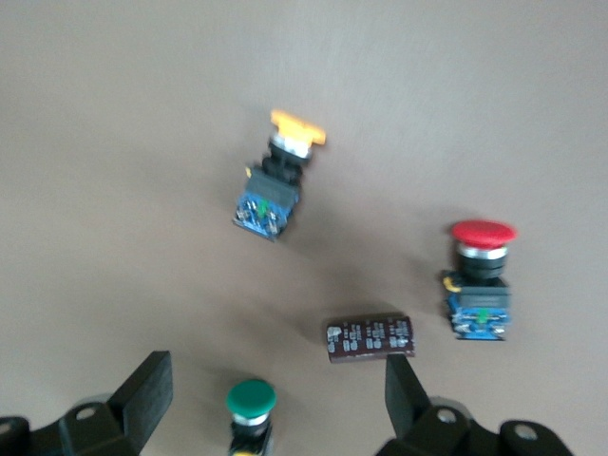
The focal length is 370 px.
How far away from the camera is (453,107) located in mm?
246

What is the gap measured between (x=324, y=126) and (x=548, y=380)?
0.255 metres

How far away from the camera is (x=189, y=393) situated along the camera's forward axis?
0.318m

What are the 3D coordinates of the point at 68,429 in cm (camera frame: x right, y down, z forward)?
(-6.5, 5.5, 10.0)

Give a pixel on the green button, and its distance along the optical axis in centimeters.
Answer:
(252,400), 28.1 centimeters

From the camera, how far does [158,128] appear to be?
0.272 meters

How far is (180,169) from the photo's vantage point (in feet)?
0.907

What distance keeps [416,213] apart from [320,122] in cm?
9.4

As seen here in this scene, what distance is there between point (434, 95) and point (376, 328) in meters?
0.165

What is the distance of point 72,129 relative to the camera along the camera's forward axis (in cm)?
28.0

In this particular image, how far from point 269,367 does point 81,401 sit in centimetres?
18.3

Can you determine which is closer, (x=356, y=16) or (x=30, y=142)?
(x=356, y=16)

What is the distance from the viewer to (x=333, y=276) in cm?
28.0

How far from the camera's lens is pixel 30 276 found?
311 mm

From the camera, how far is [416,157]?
0.836ft

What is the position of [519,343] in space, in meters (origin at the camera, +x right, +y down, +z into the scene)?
(0.160, 0.086, 0.274)

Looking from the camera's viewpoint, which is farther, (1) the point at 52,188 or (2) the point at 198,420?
(2) the point at 198,420

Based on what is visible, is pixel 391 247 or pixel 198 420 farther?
pixel 198 420
